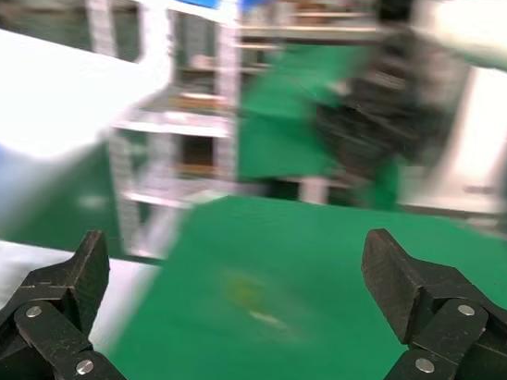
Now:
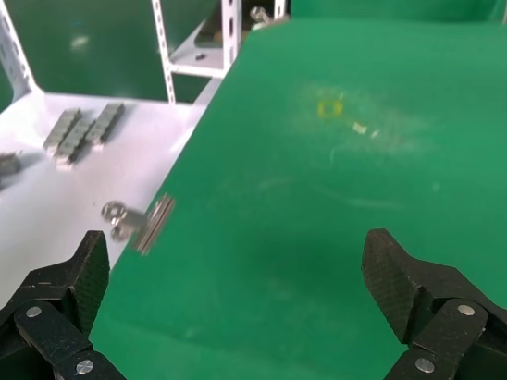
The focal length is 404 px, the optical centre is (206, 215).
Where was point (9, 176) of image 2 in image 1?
out of view
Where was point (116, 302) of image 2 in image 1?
out of view
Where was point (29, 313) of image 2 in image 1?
on the gripper
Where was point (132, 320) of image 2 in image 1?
out of view
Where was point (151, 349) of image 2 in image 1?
out of view
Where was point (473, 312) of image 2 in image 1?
on the gripper
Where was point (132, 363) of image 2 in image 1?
out of view
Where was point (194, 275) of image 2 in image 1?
out of view
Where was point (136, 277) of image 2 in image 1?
out of view
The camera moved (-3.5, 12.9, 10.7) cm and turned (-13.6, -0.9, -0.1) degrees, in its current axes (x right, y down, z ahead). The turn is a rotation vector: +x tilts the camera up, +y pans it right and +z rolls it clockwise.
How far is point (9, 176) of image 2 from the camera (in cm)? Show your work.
Same point in image 1: out of view, so can't triangulate
Depth ≈ 69.5 cm
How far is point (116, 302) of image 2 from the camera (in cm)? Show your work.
Same point in image 1: out of view, so can't triangulate
Depth ≈ 34.6 cm
